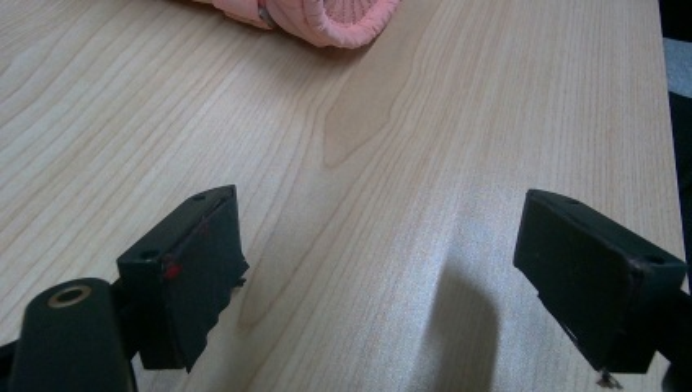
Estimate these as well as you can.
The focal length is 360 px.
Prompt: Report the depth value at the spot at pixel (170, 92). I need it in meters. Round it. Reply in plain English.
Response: From the lens, the spot at pixel (170, 92) is about 0.14 meters away.

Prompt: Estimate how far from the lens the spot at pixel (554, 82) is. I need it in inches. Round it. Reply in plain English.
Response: The estimated depth of the spot at pixel (554, 82) from the camera is 6 inches.

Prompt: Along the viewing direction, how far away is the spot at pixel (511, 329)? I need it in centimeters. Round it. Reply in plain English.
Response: Seen from the camera, the spot at pixel (511, 329) lies at a depth of 10 centimeters.

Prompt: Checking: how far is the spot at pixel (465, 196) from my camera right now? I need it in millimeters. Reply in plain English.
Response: Relative to the camera, the spot at pixel (465, 196) sits at a depth of 126 millimeters.

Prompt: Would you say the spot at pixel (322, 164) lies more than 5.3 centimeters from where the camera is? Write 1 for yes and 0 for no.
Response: 1

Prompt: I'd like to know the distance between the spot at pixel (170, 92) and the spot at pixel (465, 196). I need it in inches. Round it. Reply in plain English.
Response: The spot at pixel (170, 92) and the spot at pixel (465, 196) sit about 5 inches from each other.

